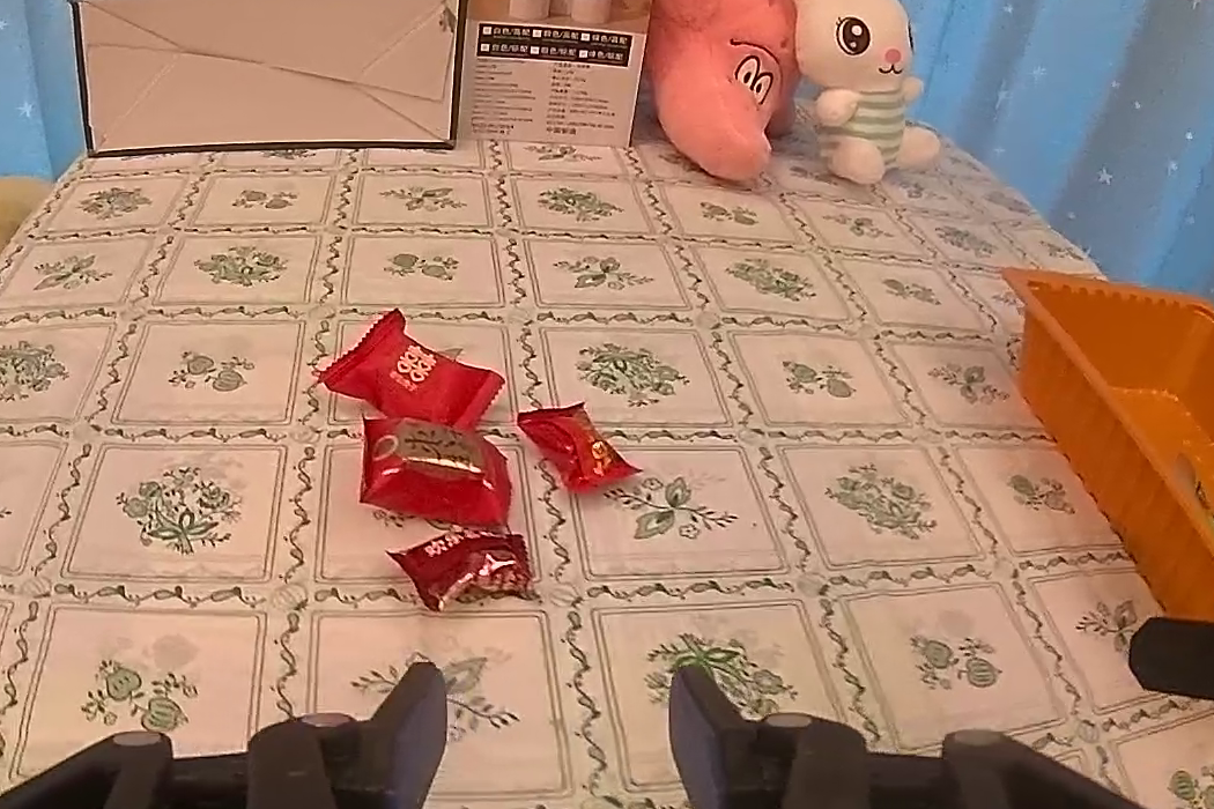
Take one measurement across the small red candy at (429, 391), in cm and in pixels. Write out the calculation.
Real size ≈ 6.4 cm
Opposite edges: (355, 344), (477, 422)
Size in pixels = √((477 − 355)² + (422 − 344)²) = 145 px
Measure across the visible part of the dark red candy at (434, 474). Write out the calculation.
Real size ≈ 3.7 cm
Opposite edges: (427, 519), (443, 424)
Size in pixels = √((443 − 427)² + (519 − 424)²) = 96 px
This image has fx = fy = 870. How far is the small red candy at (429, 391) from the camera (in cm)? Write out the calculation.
Distance = focal length × real size ÷ size in pixels = 870 × 6.4 ÷ 145 = 38.4 cm
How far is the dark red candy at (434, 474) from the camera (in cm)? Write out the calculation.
Distance = focal length × real size ÷ size in pixels = 870 × 3.7 ÷ 96 = 33.5 cm
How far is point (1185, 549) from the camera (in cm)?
32.0
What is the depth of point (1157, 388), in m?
0.493
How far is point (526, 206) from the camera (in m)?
0.537
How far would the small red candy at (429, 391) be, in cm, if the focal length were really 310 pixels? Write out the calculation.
Distance = focal length × real size ÷ size in pixels = 310 × 6.4 ÷ 145 = 13.7 cm
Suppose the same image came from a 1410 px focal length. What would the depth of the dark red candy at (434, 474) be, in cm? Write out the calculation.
Distance = focal length × real size ÷ size in pixels = 1410 × 3.7 ÷ 96 = 54.3 cm
